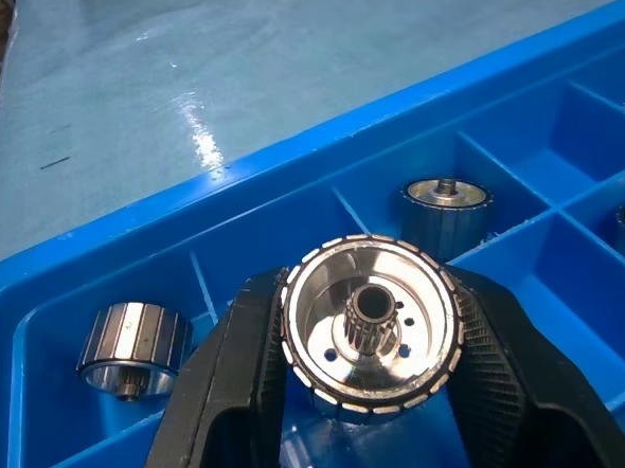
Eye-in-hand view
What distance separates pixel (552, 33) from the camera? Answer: The estimated depth of pixel (552, 33) from the camera is 6.2 inches.
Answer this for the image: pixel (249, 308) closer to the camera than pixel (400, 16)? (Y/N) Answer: Y
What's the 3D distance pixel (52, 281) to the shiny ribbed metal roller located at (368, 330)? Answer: The vector from pixel (52, 281) to the shiny ribbed metal roller located at (368, 330) has a length of 3.7 inches.
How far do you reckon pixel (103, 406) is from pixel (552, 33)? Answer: From pixel (103, 406) to pixel (552, 33) it is 8.2 inches.
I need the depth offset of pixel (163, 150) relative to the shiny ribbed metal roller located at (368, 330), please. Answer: Seen from the camera, pixel (163, 150) lies further off than the shiny ribbed metal roller located at (368, 330) by about 7.7 inches.
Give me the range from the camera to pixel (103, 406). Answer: From the viewpoint of this photo, pixel (103, 406) is 5.4 inches away.
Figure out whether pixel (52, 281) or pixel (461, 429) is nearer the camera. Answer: Pixel (461, 429) and pixel (52, 281) differ in depth, and the closer of them is pixel (461, 429).
